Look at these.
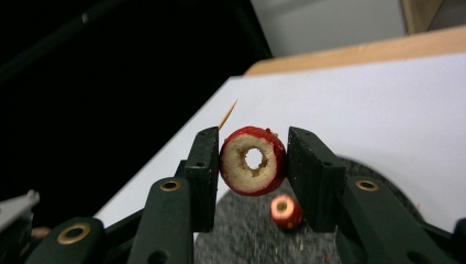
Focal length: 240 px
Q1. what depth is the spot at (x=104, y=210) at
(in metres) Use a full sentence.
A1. The spot at (x=104, y=210) appears at a camera distance of 0.50 metres.

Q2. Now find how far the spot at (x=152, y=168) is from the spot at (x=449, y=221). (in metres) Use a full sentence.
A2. The segment joining the spot at (x=449, y=221) and the spot at (x=152, y=168) has a length of 0.48 metres.

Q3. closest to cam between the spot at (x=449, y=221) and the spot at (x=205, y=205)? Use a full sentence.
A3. The nearer to the camera, of the spot at (x=449, y=221) and the spot at (x=205, y=205), is the spot at (x=205, y=205).

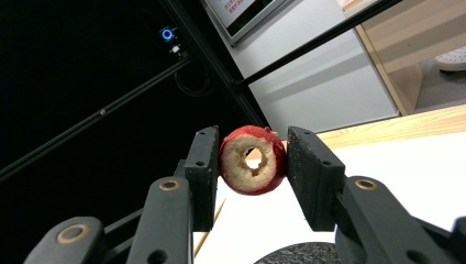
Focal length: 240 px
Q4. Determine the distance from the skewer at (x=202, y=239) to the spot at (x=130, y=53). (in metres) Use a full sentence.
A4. The 3D distance between the skewer at (x=202, y=239) and the spot at (x=130, y=53) comes to 1.26 metres.

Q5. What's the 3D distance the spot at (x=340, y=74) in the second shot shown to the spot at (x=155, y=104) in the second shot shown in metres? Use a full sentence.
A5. The spot at (x=155, y=104) in the second shot shown lies at a distance from the spot at (x=340, y=74) in the second shot shown of about 1.09 metres.

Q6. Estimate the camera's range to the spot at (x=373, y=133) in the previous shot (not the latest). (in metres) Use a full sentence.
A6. From the lens, the spot at (x=373, y=133) in the previous shot (not the latest) is about 0.26 metres away.

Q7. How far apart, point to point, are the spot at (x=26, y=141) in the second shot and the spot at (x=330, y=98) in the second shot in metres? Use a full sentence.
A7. In the real scene, the spot at (x=26, y=141) in the second shot and the spot at (x=330, y=98) in the second shot are separated by 1.61 metres, point to point.

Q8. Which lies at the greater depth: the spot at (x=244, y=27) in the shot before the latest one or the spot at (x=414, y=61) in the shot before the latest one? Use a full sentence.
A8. Of the spot at (x=244, y=27) in the shot before the latest one and the spot at (x=414, y=61) in the shot before the latest one, the more distant from the viewpoint is the spot at (x=244, y=27) in the shot before the latest one.

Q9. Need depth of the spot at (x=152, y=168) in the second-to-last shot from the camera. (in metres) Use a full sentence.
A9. The photo places the spot at (x=152, y=168) in the second-to-last shot at a depth of 0.52 metres.

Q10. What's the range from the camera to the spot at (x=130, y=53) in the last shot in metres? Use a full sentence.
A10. Seen from the camera, the spot at (x=130, y=53) in the last shot lies at a depth of 1.37 metres.

